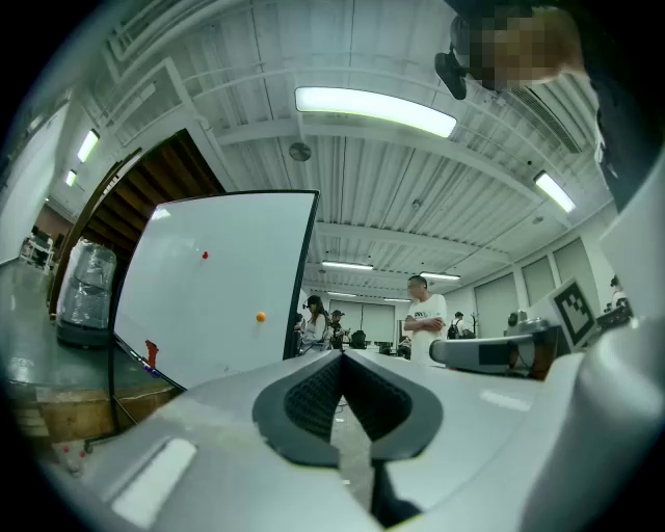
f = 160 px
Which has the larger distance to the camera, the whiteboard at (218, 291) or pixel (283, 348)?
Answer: the whiteboard at (218, 291)
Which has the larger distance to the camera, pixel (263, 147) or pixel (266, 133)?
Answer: pixel (263, 147)
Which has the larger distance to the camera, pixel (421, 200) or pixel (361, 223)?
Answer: pixel (361, 223)
